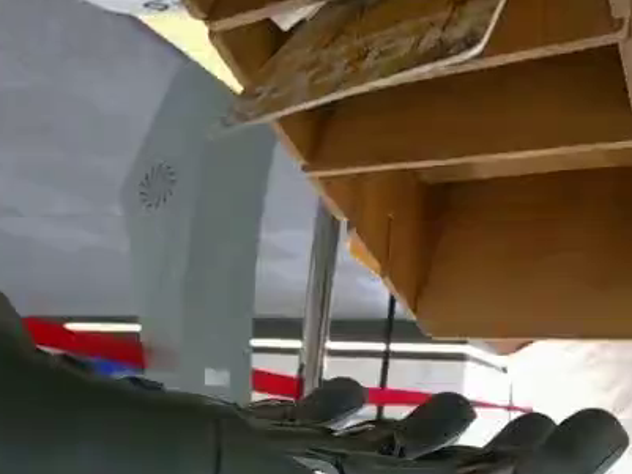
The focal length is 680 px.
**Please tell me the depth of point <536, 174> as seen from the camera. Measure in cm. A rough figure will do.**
It's roughly 24 cm from the lens.

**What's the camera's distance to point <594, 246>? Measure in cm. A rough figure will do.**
Approximately 22 cm.

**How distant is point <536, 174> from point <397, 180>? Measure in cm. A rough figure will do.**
About 5 cm apart.

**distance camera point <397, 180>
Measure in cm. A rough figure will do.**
25 cm from the camera.

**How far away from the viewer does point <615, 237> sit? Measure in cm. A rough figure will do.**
I'd estimate 22 cm.

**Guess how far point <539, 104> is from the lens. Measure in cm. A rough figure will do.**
That's 17 cm.

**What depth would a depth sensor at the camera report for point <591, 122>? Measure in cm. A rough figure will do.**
Maybe 16 cm.

